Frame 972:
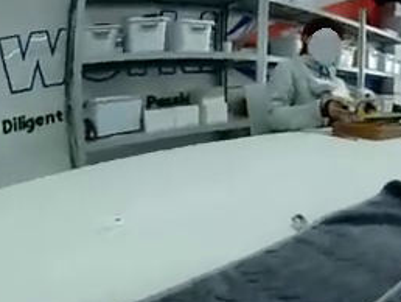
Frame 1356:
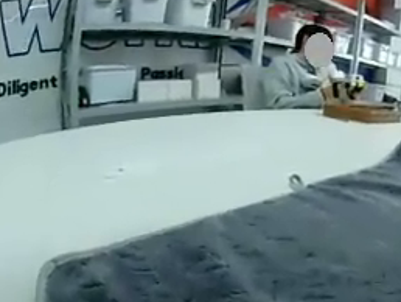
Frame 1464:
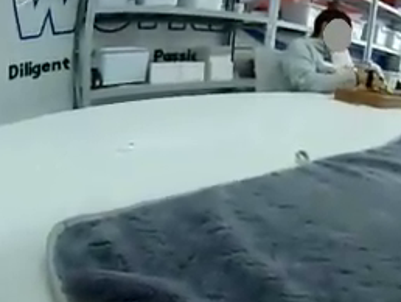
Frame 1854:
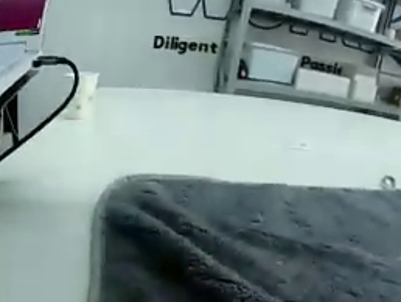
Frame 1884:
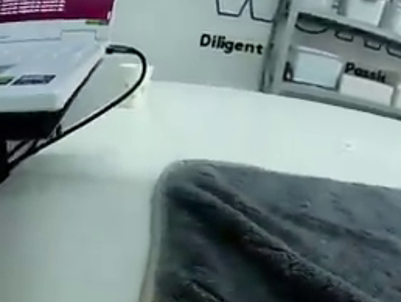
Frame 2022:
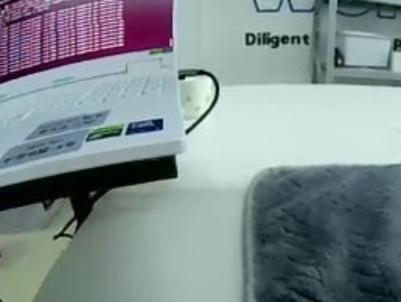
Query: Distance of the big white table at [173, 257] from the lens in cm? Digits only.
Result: 25.5
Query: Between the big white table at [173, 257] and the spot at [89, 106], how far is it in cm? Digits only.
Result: 13.2
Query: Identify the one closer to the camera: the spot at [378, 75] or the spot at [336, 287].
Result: spot at [336, 287]
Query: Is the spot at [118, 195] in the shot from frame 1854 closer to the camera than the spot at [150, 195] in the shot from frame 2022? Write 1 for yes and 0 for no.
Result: 1
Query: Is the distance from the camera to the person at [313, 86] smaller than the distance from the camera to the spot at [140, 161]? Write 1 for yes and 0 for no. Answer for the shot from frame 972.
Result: 0
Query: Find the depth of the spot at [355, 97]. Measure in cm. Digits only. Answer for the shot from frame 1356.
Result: 160.8
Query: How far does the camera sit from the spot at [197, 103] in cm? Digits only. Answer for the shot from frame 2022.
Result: 69.3
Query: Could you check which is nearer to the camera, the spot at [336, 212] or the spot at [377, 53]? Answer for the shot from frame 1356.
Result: spot at [336, 212]
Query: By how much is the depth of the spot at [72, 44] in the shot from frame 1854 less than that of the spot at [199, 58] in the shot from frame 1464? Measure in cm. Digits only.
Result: 61.3
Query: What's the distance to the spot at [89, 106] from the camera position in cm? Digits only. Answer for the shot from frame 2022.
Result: 22.4
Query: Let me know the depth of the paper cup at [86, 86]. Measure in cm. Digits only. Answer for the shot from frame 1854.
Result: 60.9
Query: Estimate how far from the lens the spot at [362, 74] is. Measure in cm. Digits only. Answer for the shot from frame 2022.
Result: 214.1
